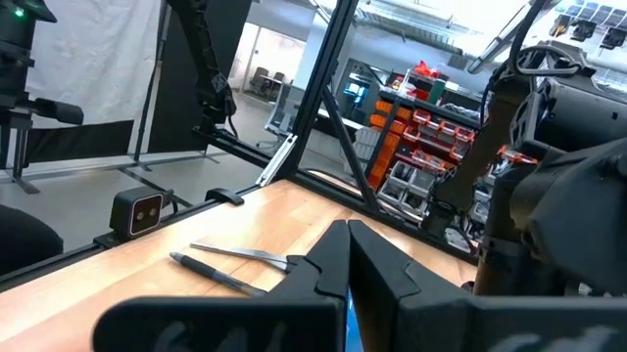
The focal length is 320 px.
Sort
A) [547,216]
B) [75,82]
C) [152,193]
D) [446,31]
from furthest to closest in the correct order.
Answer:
[446,31]
[75,82]
[152,193]
[547,216]

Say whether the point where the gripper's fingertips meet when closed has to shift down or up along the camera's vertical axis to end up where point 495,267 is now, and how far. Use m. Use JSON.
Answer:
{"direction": "down", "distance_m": 0.050}

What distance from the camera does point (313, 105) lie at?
27.93 inches

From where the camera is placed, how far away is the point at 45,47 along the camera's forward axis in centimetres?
163.9

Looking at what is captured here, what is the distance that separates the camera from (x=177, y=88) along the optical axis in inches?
98.05

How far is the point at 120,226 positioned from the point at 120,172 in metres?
2.211

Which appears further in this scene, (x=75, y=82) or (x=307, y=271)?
(x=75, y=82)

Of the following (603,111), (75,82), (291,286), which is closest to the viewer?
(291,286)

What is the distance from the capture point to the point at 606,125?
21.8 centimetres

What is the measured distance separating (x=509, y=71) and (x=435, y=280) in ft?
1.462

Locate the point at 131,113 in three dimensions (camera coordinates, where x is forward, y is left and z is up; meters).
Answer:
(2.237, 1.304, 0.454)

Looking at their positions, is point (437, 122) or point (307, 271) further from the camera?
point (437, 122)

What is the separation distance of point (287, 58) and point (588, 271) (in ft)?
14.565

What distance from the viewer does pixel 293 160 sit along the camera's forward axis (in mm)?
745

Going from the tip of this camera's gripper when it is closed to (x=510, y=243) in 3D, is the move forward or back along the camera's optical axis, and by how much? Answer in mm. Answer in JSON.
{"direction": "forward", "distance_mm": 124}

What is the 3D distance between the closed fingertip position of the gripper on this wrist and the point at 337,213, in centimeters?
55.1

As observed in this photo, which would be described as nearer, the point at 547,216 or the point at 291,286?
the point at 291,286

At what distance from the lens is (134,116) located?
7.428ft

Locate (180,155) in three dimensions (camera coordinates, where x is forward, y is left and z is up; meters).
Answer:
(2.832, 1.206, 0.195)

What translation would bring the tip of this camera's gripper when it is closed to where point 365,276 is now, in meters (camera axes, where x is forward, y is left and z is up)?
(-0.031, -0.002, -0.006)

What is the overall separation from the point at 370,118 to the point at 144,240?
7.784 ft

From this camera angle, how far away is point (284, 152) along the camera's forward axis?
710 millimetres

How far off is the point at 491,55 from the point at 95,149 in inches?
171.86

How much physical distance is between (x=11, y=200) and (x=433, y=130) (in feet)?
8.169

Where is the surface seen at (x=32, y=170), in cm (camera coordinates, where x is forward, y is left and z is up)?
(183.1, 164.9, 4.2)

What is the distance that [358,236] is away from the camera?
3.53 inches

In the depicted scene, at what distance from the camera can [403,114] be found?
2.381m
